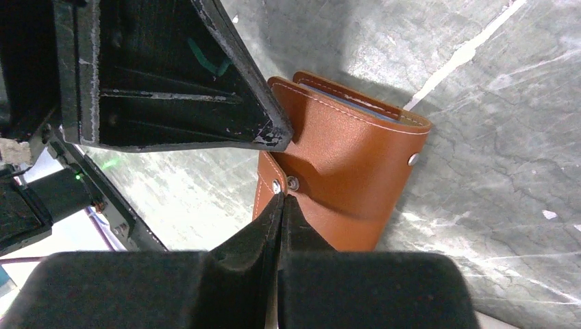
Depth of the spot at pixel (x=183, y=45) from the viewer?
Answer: Roughly 10.1 cm
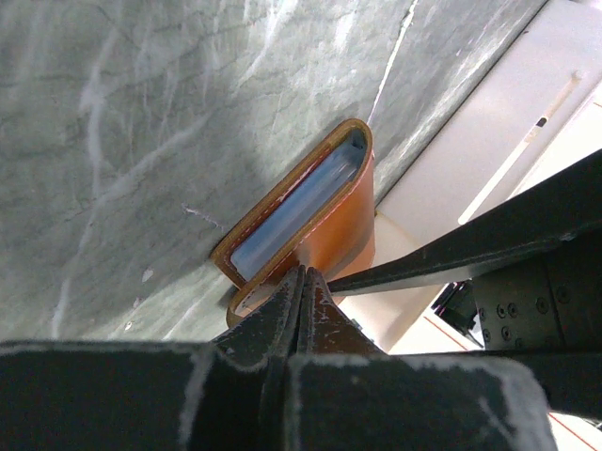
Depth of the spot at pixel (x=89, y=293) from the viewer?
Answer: Roughly 10.2 cm
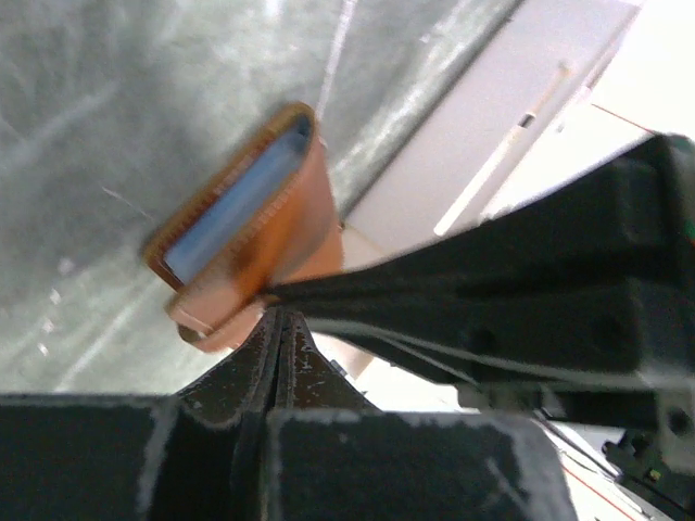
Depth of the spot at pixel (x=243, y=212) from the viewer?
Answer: Roughly 14.6 cm
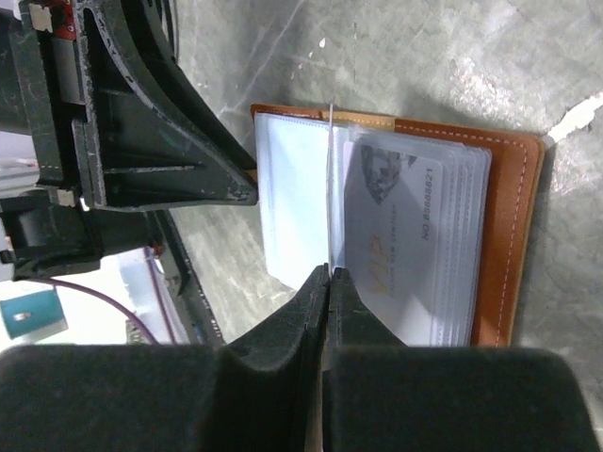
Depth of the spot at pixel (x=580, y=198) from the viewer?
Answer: Roughly 10.5 cm
